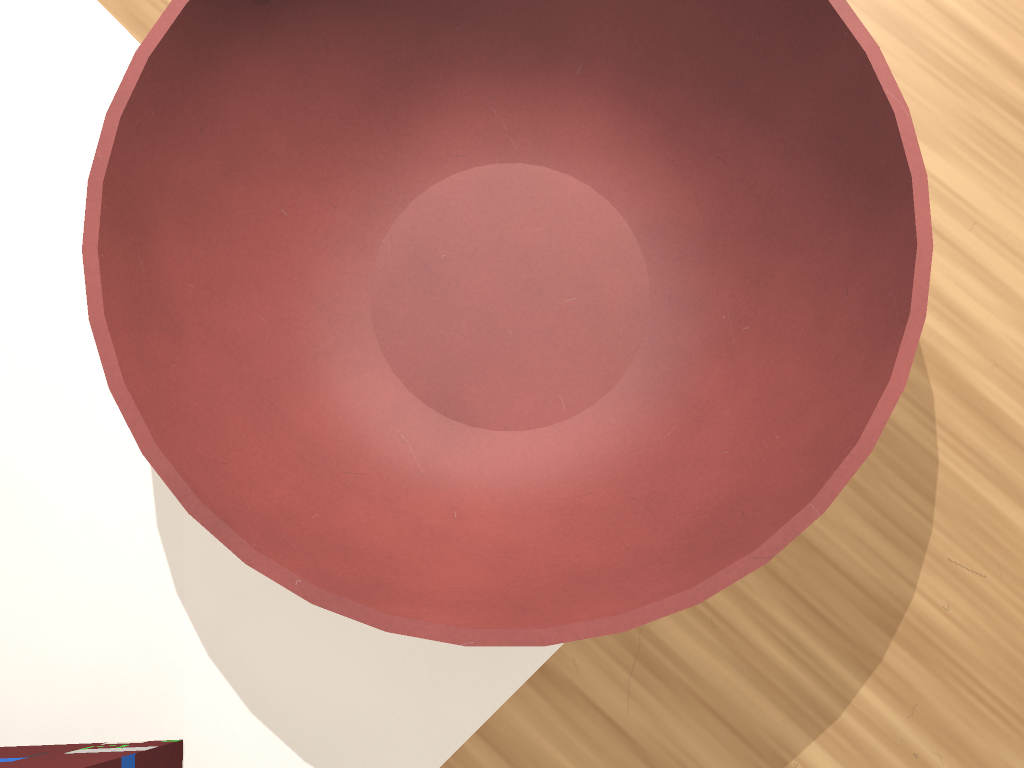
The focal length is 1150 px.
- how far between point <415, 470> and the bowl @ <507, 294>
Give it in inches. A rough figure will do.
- 2 inches.
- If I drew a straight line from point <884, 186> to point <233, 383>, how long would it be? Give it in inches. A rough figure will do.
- 5 inches.
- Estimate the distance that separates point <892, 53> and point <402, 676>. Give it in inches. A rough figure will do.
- 8 inches.
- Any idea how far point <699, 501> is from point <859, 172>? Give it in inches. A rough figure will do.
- 3 inches.
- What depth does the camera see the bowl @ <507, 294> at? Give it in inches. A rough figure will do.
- 11 inches.
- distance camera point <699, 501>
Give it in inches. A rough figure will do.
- 9 inches.
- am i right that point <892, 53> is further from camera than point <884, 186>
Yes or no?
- Yes.
